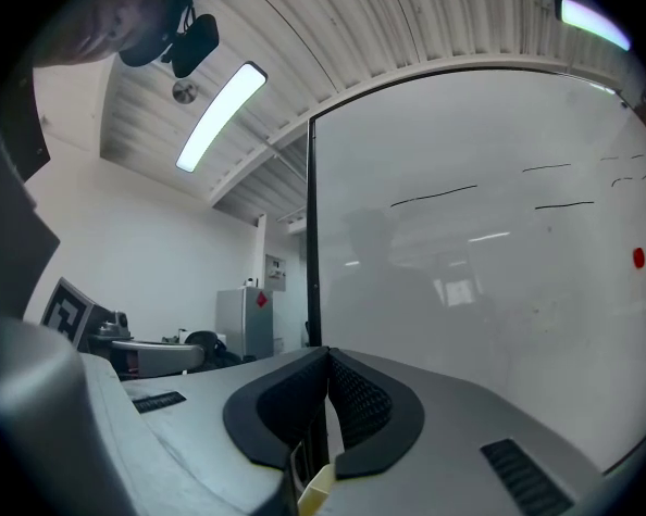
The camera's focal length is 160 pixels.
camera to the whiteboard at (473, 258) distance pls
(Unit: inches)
6.1 in

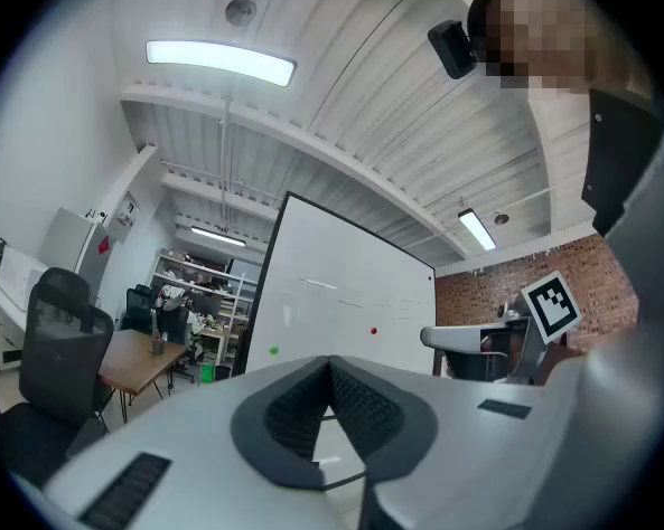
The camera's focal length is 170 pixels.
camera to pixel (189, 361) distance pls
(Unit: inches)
76.3 in

